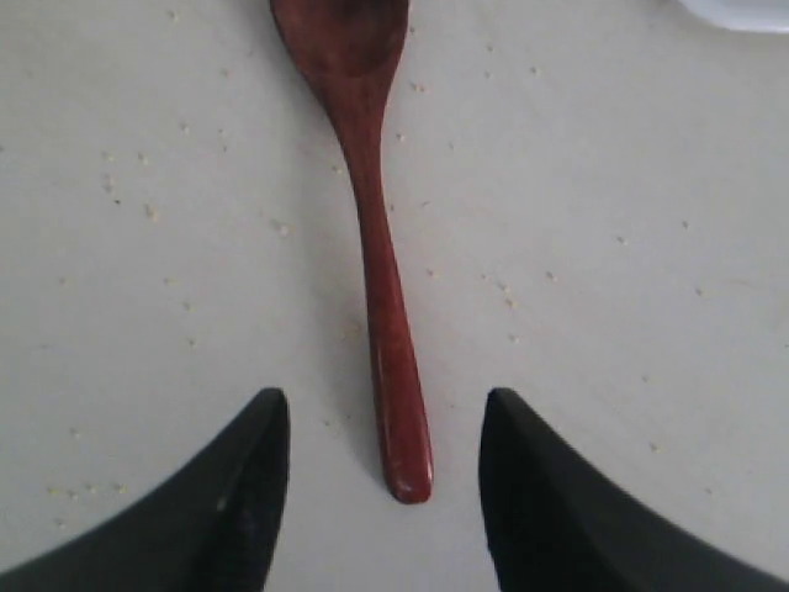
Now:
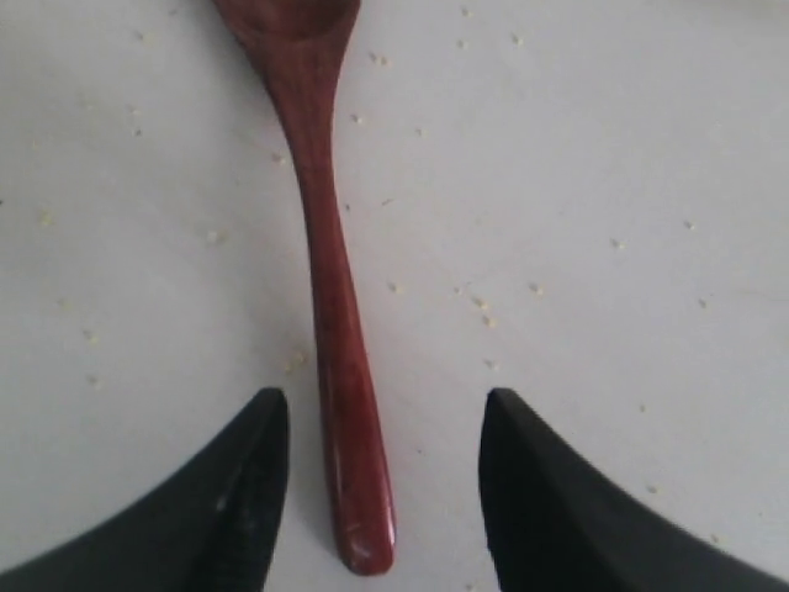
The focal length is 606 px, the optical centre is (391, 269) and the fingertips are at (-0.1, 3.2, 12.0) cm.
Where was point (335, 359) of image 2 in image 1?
[383, 330]
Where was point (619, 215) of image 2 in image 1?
[624, 216]
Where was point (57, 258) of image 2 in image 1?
[162, 246]
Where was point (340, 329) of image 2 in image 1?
[388, 307]
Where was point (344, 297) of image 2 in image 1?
[391, 281]
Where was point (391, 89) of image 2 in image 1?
[428, 112]
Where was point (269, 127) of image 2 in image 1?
[329, 145]
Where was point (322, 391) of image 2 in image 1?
[372, 354]
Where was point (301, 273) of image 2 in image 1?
[355, 261]
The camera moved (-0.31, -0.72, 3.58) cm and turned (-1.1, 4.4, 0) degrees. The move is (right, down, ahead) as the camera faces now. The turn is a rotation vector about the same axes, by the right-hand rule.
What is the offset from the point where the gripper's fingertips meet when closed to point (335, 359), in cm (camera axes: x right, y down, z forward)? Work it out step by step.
In image 1: (383, 330)
Lens distortion: small
Corrected for the turn = (383, 330) rotated by (1.1, -4.4, 0) degrees = (336, 318)
Parallax in y = 318 − 359 = -41 px
Pixels from centre = 318 − 269 = 49 px
Depth = (focal length × move down − pixels from centre × move ahead) / parallax = (606 × (-0.72) − 49 × 3.58) / (-41) = (-436.32 − 175.42) / (-41) = -611.74 / (-41) = 14.9 cm
Right of the camera = (x − centre x) × depth / focal length = (335 − 391) × 14.9 / 606 = -1.4 cm
Down from the camera = (y − centre y) × depth / focal length = (359 − 269) × 14.9 / 606 = 2.2 cm
From the fingertips = (right, down, depth) − fingertips = (-1.4, 2.2, 14.9) − (-0.1, 3.2, 12.0) = (-1.3, -1.0, 2.9) cm
Between the fingers? no
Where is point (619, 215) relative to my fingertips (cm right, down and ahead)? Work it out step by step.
In image 1: (624, 216)
Lens distortion: small
Corrected for the turn = (624, 216) rotated by (1.1, -4.4, 0) degrees = (572, 206)
Parallax in x = 572 − 619 = -47 px
Pixels from centre = 572 − 391 = 181 px
Depth = (focal length × move right − pixels from centre × move ahead) / parallax = (606 × (-0.31) − 181 × 3.58) / (-47) = (-187.86 − 647.98) / (-47) = -835.84 / (-47) = 17.8 cm
Right of the camera = (x − centre x) × depth / focal length = (619 − 391) × 17.8 / 606 = 6.7 cm
Down from the camera = (y − centre y) × depth / focal length = (215 − 269) × 17.8 / 606 = -1.6 cm
From the fingertips = (right, down, depth) − fingertips = (6.7, -1.6, 17.8) − (-0.1, 3.2, 12.0) = (6.8, -4.8, 5.8) cm
Between the fingers? no
